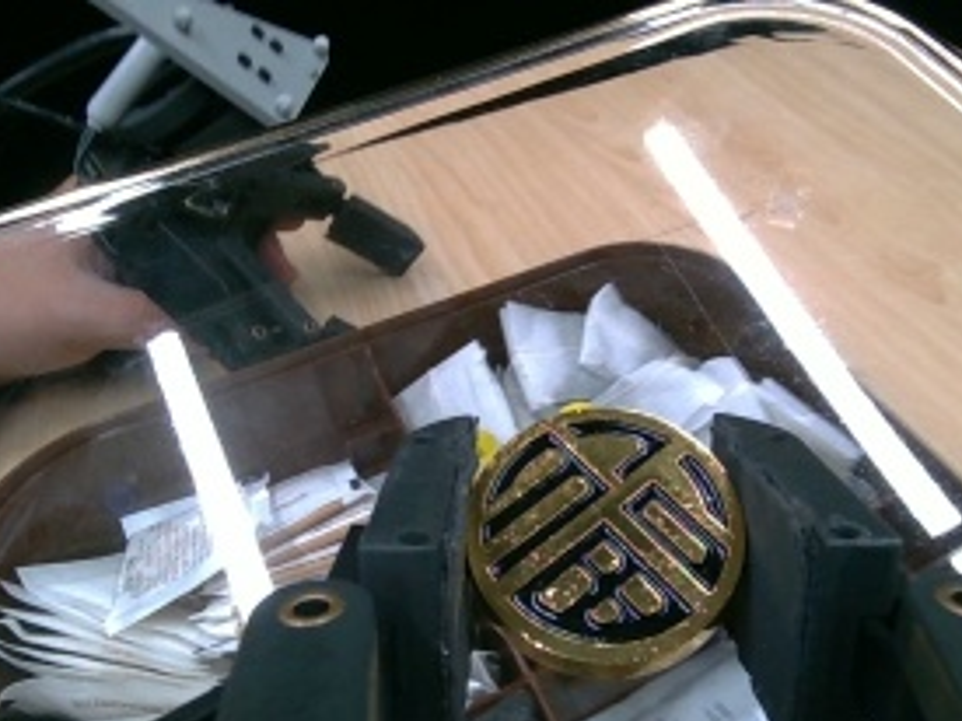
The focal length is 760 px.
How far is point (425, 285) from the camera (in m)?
0.362
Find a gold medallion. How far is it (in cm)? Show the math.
Location: (606, 519)
Edge pixels: (592, 673), (618, 411)
Size in the image = √((618 − 592)² + (673 − 411)²) = 263 px
Physical size ≈ 3.2 cm
Distance = focal length × physical size ÷ size in the image = 760 × 3.2 ÷ 263 = 9.2 cm
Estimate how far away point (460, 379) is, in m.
0.259
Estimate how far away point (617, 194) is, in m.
0.402
